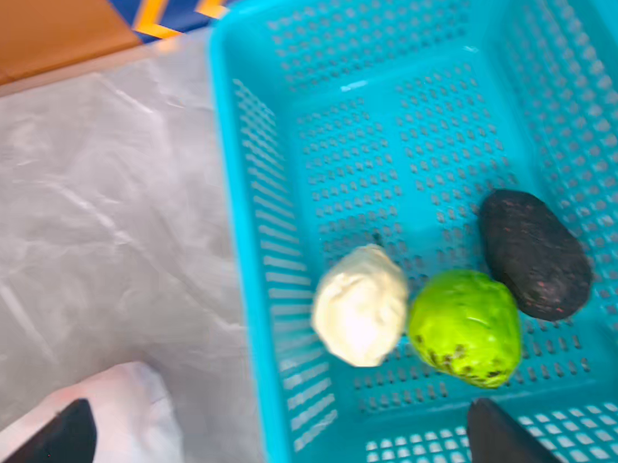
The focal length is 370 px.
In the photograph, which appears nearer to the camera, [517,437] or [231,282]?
[517,437]

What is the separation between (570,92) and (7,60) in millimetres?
614

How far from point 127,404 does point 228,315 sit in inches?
4.08

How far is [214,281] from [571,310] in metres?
0.278

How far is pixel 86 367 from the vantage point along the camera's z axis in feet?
1.185

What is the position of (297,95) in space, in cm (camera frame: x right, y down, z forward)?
(-1.3, -12.7, 36.6)

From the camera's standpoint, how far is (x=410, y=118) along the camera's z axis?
35.2 cm

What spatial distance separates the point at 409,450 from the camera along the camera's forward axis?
273 millimetres

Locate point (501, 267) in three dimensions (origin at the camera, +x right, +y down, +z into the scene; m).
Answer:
(0.133, 0.023, 0.275)

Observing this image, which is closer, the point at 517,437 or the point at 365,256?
the point at 517,437

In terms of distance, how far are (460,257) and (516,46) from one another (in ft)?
0.543

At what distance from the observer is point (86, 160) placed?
41.4 cm

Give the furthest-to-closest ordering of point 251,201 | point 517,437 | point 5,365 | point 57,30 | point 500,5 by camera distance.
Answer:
1. point 57,30
2. point 5,365
3. point 500,5
4. point 251,201
5. point 517,437

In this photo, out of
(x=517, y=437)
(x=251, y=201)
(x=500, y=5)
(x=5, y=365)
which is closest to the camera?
(x=517, y=437)

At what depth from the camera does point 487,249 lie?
28.8cm

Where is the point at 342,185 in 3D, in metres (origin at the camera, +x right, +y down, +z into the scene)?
(0.030, -0.041, 0.352)

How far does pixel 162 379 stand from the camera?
1.133ft

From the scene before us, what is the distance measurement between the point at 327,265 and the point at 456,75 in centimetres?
20.5

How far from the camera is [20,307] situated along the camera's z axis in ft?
1.273

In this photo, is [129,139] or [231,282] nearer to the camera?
[231,282]

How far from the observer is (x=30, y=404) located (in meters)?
0.363

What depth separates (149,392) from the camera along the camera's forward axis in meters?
0.315

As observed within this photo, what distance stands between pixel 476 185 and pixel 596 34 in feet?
0.411
